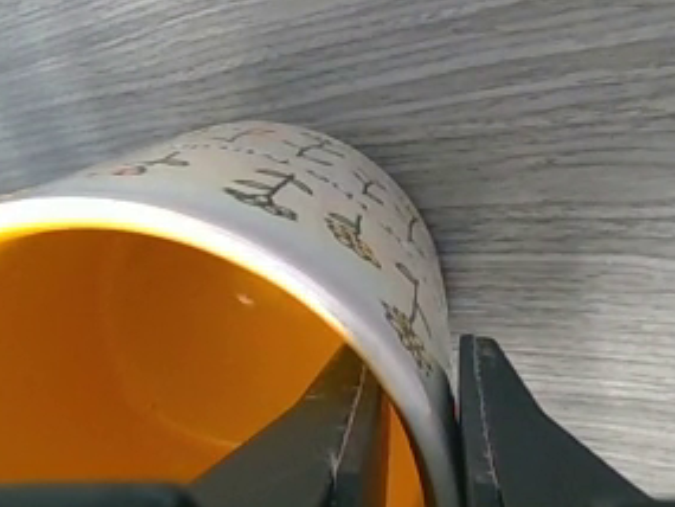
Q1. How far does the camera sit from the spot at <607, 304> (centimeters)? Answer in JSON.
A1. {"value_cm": 19.4}

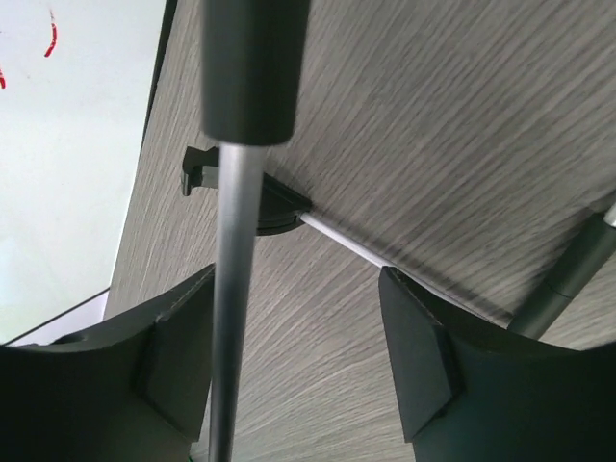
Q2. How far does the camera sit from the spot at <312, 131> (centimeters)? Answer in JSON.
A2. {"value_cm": 17.1}

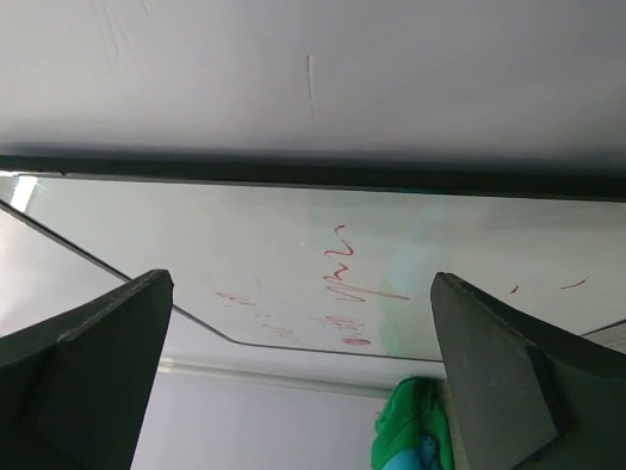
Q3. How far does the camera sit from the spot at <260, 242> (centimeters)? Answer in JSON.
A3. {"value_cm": 20.7}

